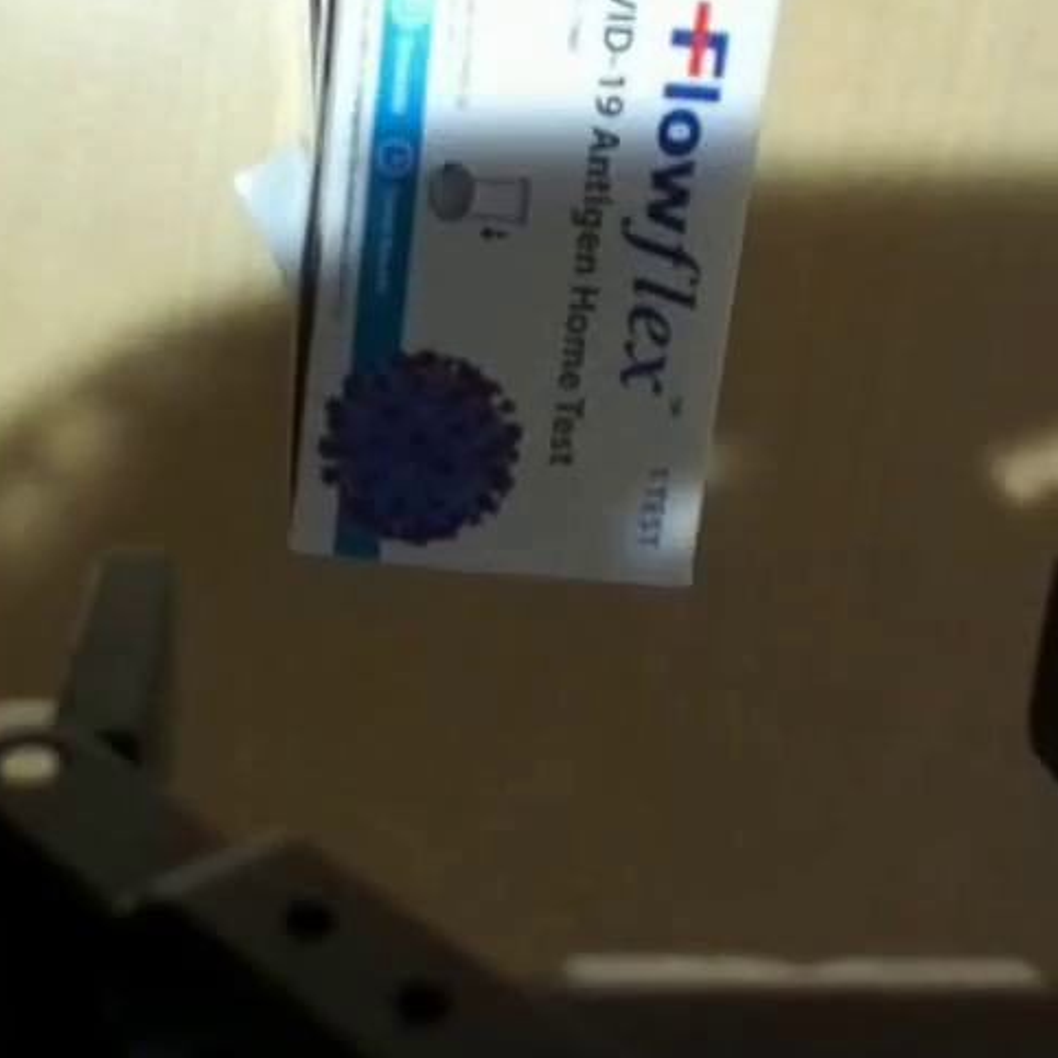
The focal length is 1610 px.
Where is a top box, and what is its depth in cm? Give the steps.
Position in the image: (539, 185)
Opposite edges: (316, 148), (747, 193)
Apparent span = sqrt((747 - 316)**2 + (193 - 148)**2) = 433 px
Actual span ~ 8.8 cm
Distance = focal length * actual span / apparent span = 1610 * 8.8 / 433 = 32.7 cm
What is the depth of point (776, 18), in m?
0.318
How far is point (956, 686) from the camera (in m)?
0.350
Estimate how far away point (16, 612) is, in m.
0.359
